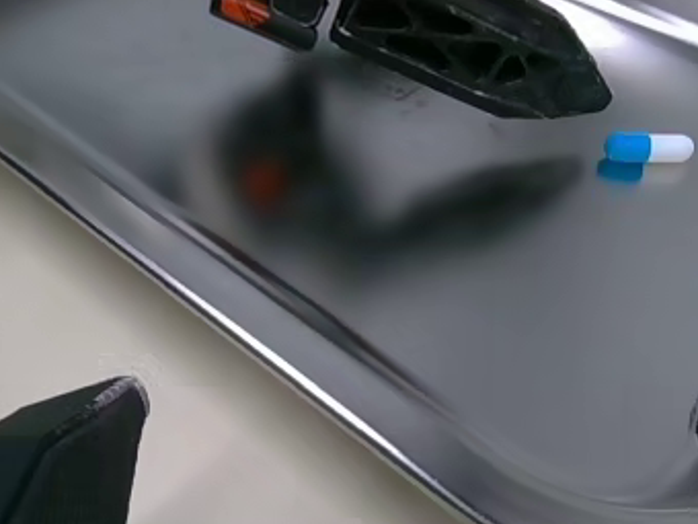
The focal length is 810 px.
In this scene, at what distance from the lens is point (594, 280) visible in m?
0.186

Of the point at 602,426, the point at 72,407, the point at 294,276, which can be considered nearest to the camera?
the point at 72,407

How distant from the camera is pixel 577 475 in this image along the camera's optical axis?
14.7 centimetres

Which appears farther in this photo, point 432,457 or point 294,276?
point 294,276

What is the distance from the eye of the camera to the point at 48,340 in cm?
17.3

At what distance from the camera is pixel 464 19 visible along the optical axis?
198 millimetres

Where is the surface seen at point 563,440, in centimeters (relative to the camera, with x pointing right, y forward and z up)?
(4.2, 15.3, -3.5)

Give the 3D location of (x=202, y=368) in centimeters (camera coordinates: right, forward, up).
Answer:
(-3.1, 16.7, -2.2)

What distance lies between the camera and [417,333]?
0.173 metres

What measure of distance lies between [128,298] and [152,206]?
30 millimetres

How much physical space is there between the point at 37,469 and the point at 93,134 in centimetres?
16.5

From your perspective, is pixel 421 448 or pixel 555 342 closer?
pixel 421 448

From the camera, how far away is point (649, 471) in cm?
14.9

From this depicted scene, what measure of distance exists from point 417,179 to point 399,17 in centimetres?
3.9

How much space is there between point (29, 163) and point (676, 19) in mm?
197

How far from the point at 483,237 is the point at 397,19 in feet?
0.183

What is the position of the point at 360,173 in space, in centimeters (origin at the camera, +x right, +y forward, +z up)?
(0.3, 21.1, 2.2)

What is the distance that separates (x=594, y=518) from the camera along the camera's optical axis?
0.121m

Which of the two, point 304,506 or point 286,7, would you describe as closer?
point 304,506

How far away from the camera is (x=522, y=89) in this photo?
0.210 meters

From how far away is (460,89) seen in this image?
0.683ft

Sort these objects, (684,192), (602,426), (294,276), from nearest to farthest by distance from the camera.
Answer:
(602,426)
(294,276)
(684,192)
